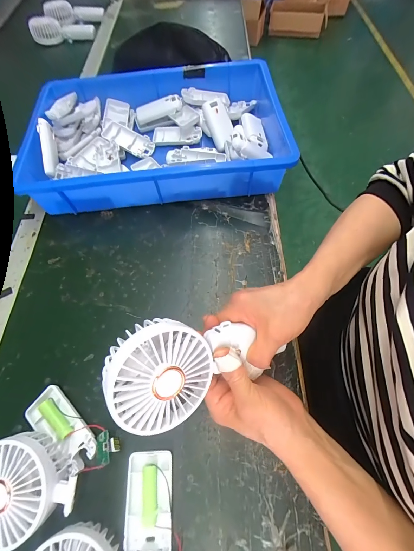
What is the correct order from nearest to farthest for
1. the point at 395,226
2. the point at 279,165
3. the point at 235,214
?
the point at 395,226 → the point at 279,165 → the point at 235,214

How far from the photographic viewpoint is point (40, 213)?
1.456 feet

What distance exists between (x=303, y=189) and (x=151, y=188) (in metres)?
1.246

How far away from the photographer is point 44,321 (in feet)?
1.157

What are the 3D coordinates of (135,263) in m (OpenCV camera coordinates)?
(-0.110, -0.018, 0.387)

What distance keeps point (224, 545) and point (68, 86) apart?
76.0cm

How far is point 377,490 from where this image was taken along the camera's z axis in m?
0.220

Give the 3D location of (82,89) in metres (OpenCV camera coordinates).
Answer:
(-0.250, -0.375, 0.507)

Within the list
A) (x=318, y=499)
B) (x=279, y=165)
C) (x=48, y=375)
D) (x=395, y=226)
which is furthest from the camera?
(x=279, y=165)

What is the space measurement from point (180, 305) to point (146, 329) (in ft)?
0.535

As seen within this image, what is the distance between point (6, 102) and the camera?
93.8 cm

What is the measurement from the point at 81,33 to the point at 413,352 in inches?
47.10

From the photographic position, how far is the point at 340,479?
0.209 meters

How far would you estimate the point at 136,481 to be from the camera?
25.8cm

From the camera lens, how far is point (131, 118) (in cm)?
53.8

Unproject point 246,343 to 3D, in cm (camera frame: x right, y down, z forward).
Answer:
(3.8, 6.5, 23.8)

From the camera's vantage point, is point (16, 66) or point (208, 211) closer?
point (208, 211)

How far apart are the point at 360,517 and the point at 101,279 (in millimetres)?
383

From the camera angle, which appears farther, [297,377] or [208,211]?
[208,211]

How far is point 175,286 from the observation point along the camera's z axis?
0.368 m

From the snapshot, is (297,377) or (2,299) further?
(2,299)

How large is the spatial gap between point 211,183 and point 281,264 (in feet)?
0.543

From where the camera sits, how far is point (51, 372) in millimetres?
324
